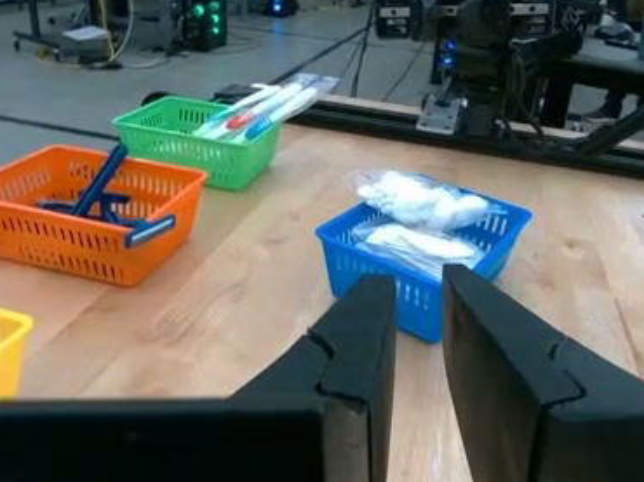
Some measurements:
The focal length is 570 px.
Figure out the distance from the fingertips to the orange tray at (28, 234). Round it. approx 0.38 metres
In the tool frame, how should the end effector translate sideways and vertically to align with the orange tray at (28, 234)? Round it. left 0.25 metres, down 0.11 metres
